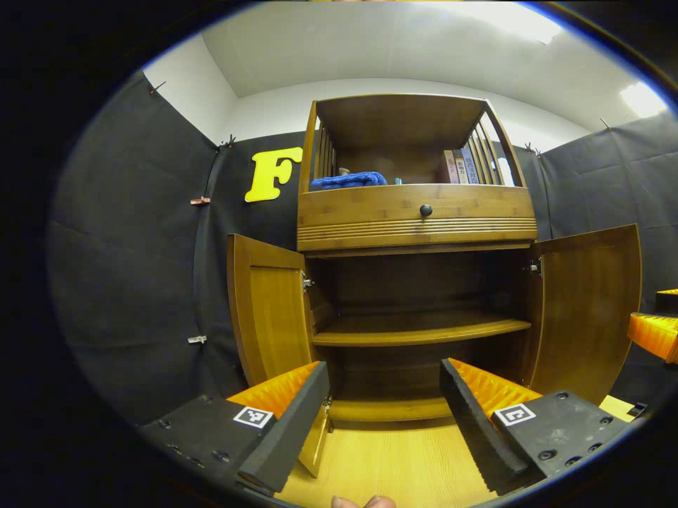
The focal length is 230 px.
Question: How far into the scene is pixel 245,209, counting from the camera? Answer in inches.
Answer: approximately 40 in

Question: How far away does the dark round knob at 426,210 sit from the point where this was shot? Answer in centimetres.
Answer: approximately 44 cm

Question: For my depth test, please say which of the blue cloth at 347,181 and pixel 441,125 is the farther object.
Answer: pixel 441,125

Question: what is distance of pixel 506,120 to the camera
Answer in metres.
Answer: approximately 0.98 m

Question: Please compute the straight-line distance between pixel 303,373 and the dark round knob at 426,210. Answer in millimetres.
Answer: approximately 419 mm

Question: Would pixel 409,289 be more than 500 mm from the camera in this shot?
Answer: yes

